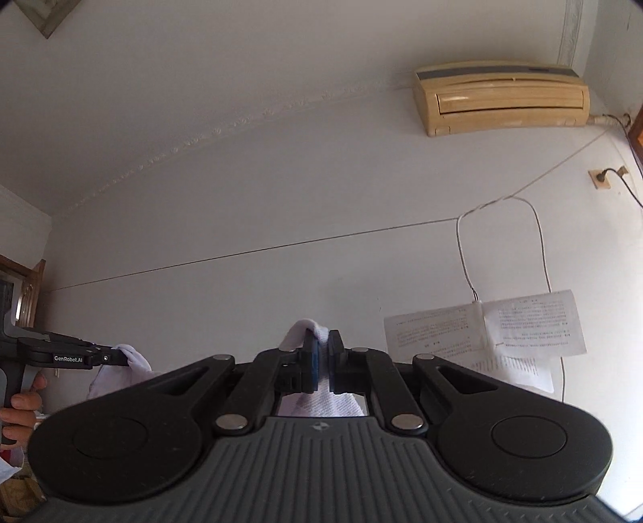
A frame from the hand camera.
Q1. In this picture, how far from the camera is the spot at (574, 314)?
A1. ~17.2 inches.

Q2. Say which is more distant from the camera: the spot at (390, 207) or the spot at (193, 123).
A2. The spot at (193, 123).

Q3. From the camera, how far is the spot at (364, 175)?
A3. ~36.8 inches.

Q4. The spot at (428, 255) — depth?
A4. ~30.9 inches.

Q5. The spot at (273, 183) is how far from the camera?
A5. ~41.1 inches.

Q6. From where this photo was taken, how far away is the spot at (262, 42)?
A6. ~32.8 inches.

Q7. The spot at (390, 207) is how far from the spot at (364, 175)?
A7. ~6.0 inches.

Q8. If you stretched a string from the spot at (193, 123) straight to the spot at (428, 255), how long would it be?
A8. ~44.9 inches.

